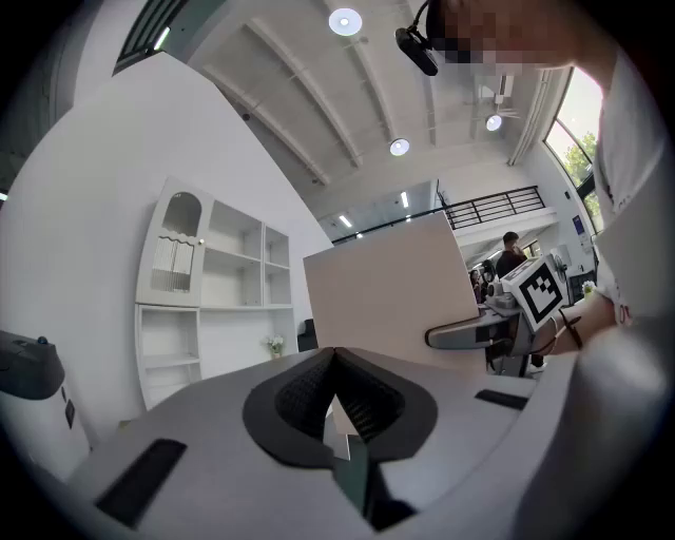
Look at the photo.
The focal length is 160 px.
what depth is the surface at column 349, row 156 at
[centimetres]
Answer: I'd estimate 472.3 cm.
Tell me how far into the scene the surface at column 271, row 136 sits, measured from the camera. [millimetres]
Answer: I'd say 3476 mm.
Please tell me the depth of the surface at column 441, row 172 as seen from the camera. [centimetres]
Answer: I'd estimate 438.0 cm.
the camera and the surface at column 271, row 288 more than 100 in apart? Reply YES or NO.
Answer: NO
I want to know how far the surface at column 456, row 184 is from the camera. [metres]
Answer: Looks like 4.267 m.
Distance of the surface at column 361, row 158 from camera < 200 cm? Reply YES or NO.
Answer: NO
